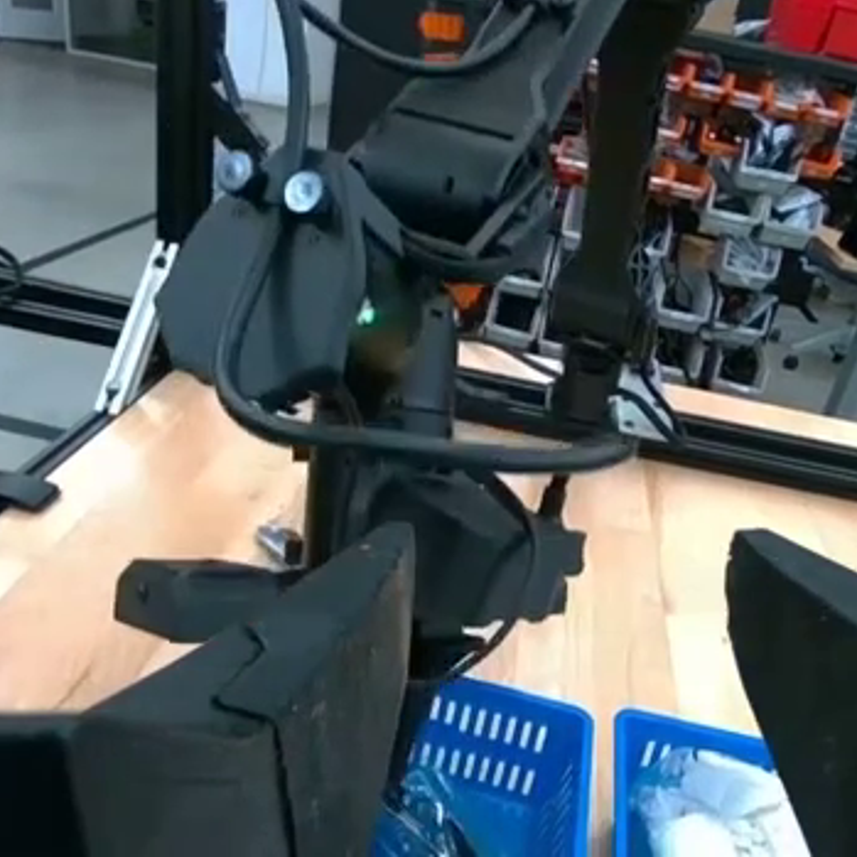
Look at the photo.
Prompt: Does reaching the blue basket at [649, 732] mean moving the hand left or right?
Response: right

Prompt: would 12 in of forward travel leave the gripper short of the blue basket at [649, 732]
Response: No

